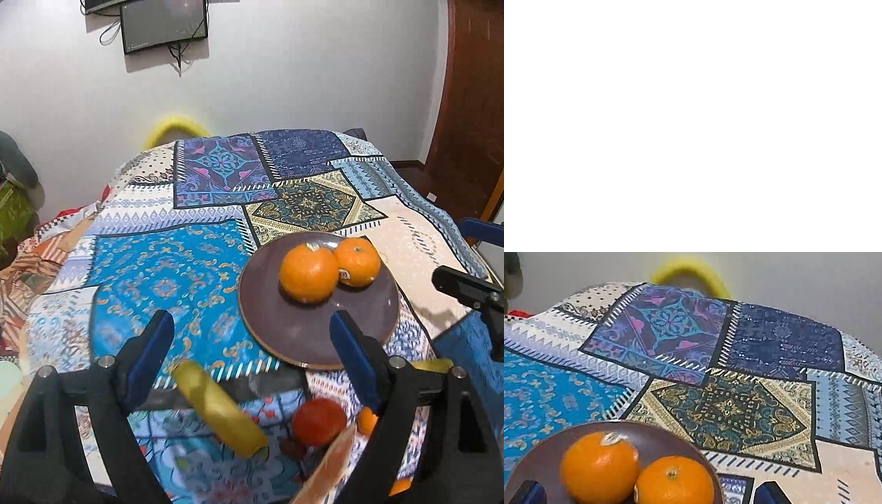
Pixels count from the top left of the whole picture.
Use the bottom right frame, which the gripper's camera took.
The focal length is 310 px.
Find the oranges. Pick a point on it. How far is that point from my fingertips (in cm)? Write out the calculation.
Where the fingertips would meet: pixel (650, 493), depth: about 12.9 cm
Oranges: pixel (675, 492), depth: about 22.8 cm
Forward = object depth - fingertip depth = 22.8 - 12.9 = 9.9 cm
Right of the fingertips: about 2.0 cm
Down from the fingertips: about 2.7 cm
Total distance = sqrt(forward^2 + right^2 + down^2) = sqrt(9.9^2 + 2.0^2 + 2.7^2) = 10.5 cm
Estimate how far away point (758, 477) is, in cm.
29.5
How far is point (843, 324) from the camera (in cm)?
113.2
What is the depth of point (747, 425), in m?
0.38
